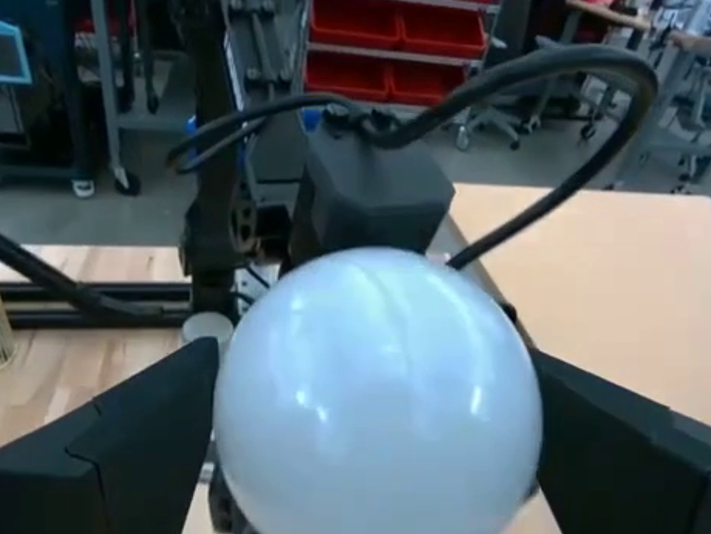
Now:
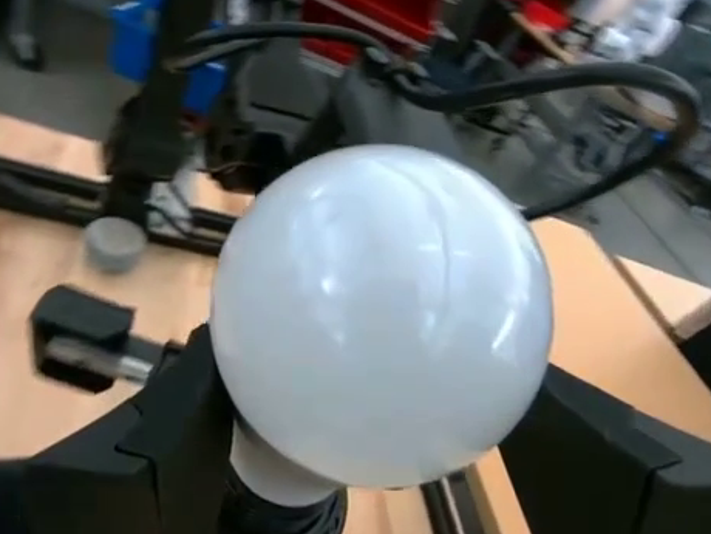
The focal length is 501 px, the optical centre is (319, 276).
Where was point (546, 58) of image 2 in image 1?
[621, 28]
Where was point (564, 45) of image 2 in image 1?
[636, 10]
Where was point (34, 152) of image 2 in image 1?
[130, 271]
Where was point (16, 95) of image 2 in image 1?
[123, 220]
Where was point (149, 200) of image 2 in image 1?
[234, 287]
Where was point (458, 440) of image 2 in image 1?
moved
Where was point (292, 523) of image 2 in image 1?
moved
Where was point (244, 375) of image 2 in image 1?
moved
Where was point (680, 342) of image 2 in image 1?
out of view
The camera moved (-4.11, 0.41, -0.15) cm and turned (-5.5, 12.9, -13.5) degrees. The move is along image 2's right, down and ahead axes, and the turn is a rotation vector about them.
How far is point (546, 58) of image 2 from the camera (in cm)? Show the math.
Same point in image 1: (621, 28)
Lens distortion: small
Without the rotation = (621, 28) rotated by (5.5, -12.9, 13.5) degrees = (543, 59)
Parallax in x = 543 - 546 = -3 px, too small to triangulate
Depth by eye ≈ 329.4 cm
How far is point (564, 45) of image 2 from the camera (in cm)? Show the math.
Same point in image 1: (636, 10)
Lens distortion: small
Without the rotation = (636, 10) rotated by (5.5, -12.9, 13.5) degrees = (559, 47)
Parallax in x = 559 - 564 = -5 px, too small to triangulate
Depth by eye ≈ 318.1 cm
